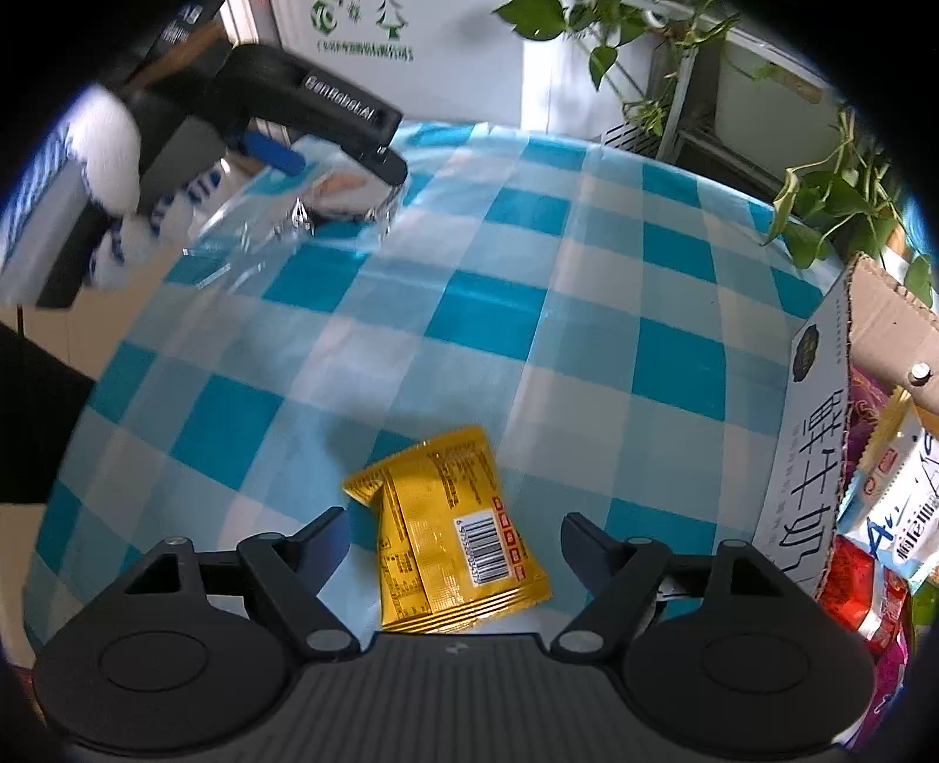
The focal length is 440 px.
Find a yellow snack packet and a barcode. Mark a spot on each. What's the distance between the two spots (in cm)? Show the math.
Yellow snack packet: at (455, 563), depth: about 16.1 cm
Barcode: at (487, 563), depth: about 16.2 cm
Gap across the image: about 1.3 cm
Depth gap = 16.2 - 16.1 = 0.1 cm
Distance = sqrt(gap across the image^2 + depth gap^2) = sqrt(1.3^2 + 0.1^2) = 1.3 cm
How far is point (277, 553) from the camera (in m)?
0.08
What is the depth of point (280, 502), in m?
0.19
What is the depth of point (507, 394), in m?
0.21
